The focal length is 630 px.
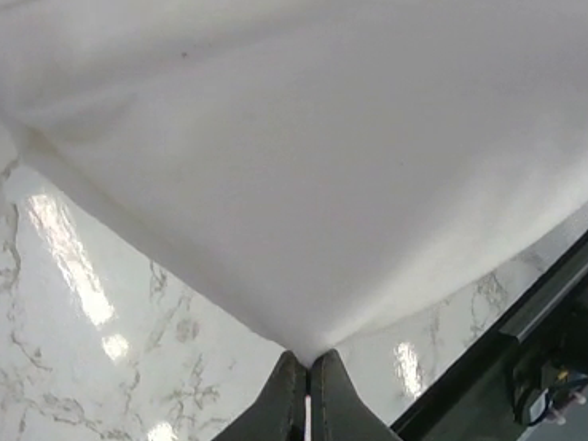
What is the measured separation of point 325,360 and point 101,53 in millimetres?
153

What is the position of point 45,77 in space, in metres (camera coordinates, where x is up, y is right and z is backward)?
(0.049, -0.086, -0.223)

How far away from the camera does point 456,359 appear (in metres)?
0.48

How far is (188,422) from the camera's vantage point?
1.036 ft

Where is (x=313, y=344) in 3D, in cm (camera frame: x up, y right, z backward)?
(-2.9, 0.4, -14.1)

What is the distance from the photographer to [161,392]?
0.30 meters

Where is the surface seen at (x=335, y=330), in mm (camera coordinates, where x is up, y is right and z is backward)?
(-26, 10, -147)

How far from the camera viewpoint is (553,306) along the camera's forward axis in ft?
1.85

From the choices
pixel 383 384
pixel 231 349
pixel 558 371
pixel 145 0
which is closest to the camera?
pixel 145 0

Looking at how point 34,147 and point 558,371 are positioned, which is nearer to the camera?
point 34,147

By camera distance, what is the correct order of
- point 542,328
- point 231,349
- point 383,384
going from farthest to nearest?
point 542,328 → point 383,384 → point 231,349

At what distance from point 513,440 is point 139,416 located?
0.42m

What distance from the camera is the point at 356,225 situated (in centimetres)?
17.5

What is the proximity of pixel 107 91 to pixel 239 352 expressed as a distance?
16.3 centimetres

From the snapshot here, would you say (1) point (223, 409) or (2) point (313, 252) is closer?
(2) point (313, 252)

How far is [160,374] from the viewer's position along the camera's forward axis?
29.9 cm

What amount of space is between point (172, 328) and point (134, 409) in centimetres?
4.3

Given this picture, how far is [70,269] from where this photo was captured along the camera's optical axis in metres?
0.26

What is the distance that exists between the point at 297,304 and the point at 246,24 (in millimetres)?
133

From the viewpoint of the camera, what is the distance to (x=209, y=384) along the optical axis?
12.62 inches

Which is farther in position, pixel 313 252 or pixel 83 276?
pixel 83 276

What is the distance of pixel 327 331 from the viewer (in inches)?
5.73
